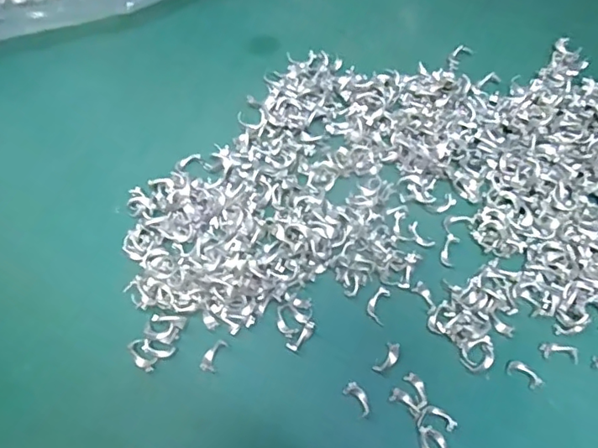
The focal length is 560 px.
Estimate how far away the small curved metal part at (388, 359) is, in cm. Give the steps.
Endpoints: (397, 343), (379, 372)
Real size ≈ 2.0 cm
Apparent size = √((397 - 379)² + (372 - 343)²) = 34 px
Distance = focal length · real size / apparent size = 560 · 2.0 / 34 = 32.9 cm
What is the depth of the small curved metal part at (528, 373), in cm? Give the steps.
Endpoints: (508, 363), (542, 385)
Real size ≈ 2.3 cm
Apparent size = √((542 - 508)² + (385 - 363)²) = 40 px
Distance = focal length · real size / apparent size = 560 · 2.3 / 40 = 32.2 cm
